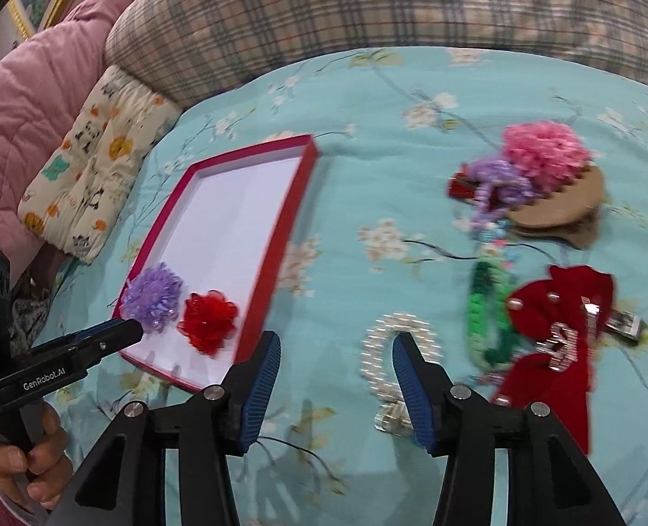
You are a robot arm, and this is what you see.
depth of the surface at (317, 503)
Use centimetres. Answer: 13.4 cm or so.
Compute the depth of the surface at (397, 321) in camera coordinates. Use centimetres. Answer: I'd say 19.3 cm.
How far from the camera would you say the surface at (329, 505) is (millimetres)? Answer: I'd say 131 mm.
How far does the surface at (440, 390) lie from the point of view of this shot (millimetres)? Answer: Depth: 78 mm.
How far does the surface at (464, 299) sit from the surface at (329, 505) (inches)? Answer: Just about 6.8 in.
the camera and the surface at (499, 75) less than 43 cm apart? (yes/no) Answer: Yes.
